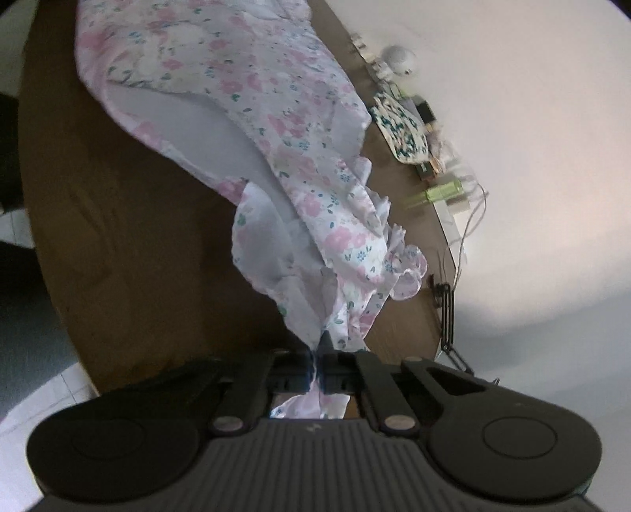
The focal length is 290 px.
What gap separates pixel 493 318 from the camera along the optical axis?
748 millimetres

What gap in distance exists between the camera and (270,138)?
0.21 m

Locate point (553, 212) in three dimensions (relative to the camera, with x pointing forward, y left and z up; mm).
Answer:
(576, -621, 142)

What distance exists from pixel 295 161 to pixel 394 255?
0.16m

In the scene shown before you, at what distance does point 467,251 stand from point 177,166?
77.5 cm

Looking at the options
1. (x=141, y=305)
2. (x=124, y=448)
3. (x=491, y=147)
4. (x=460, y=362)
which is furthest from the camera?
(x=491, y=147)

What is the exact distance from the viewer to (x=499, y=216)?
2.181 feet

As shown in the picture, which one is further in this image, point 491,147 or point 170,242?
point 491,147

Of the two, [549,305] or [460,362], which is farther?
[549,305]

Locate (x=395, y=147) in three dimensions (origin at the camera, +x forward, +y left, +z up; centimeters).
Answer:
(50.9, -14.8, 22.7)

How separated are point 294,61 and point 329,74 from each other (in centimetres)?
5.4

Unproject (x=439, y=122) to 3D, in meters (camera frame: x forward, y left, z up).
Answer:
(0.666, -0.327, 0.384)

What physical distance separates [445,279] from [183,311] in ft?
1.82

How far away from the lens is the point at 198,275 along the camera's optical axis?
5.55 inches

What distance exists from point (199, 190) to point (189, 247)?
3.5 centimetres

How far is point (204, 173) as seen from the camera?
148 millimetres

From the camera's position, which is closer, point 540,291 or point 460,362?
point 460,362

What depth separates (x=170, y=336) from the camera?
0.12 meters

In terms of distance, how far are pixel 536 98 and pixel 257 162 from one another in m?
0.78

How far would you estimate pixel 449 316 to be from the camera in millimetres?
463

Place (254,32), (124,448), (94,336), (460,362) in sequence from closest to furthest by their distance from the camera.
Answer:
1. (124,448)
2. (94,336)
3. (254,32)
4. (460,362)

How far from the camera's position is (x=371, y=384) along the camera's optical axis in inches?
2.87

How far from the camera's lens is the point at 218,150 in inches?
6.18
